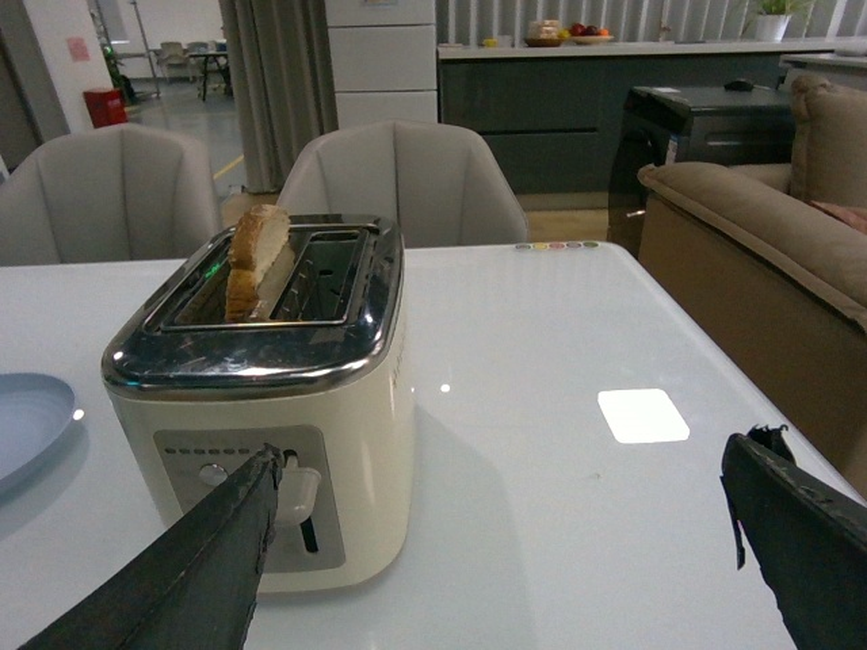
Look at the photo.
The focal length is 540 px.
Query: Is the robot's tool lined up with the toaster located at (258, 392), allowing 2 inches of error? (Y/N)
Result: N
Query: I want to know the distance between the gripper fingertips and the bread located at (258, 255). Reply in plain English.
Result: Estimated at 10.4 inches.
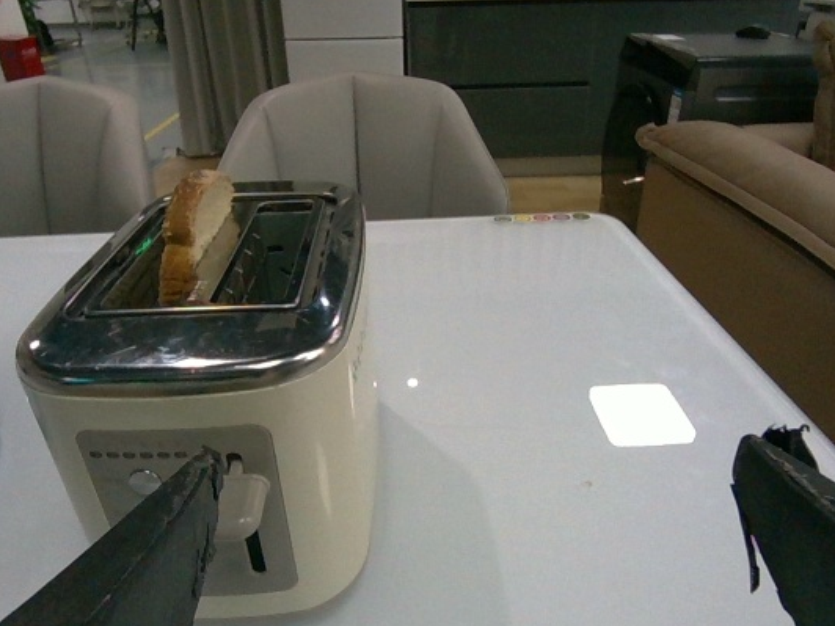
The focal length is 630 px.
Query: I want to know the distance between the gripper fingertips and the toaster located at (204, 403). Reply in plain English.
Result: Estimated at 7.0 inches.
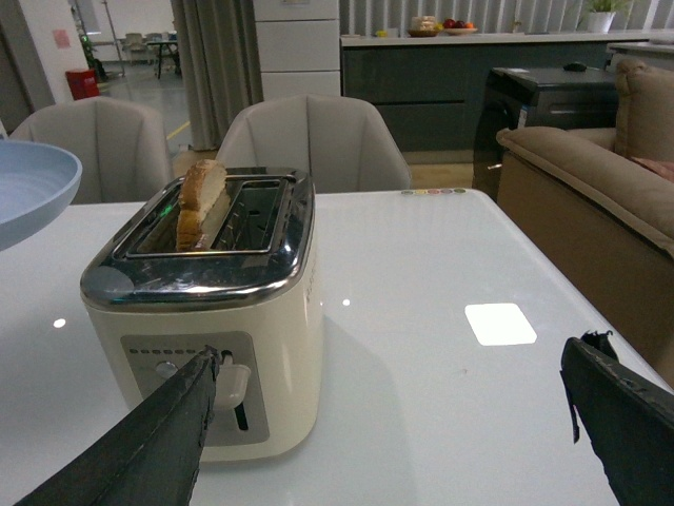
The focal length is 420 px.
Query: I want to know the distance between the gripper fingertips and the bread located at (201, 194). Reply in plain English.
Result: Estimated at 10.4 inches.
